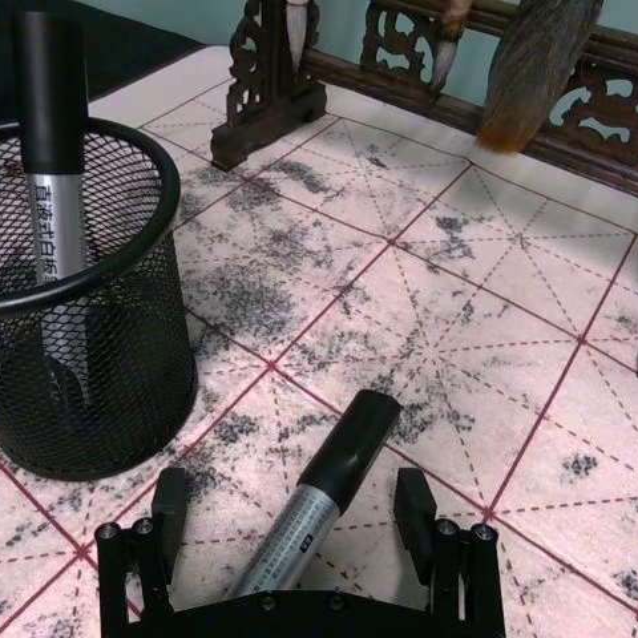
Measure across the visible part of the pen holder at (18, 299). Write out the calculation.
Actual span ~ 12.2 cm
Endpoints: (3, 125), (34, 472)
Span in pixels = sqrt((34 - 3)**2 + (472 - 125)**2) = 348 px
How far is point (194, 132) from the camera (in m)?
0.355
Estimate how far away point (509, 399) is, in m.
0.215
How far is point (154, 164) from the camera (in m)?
0.160
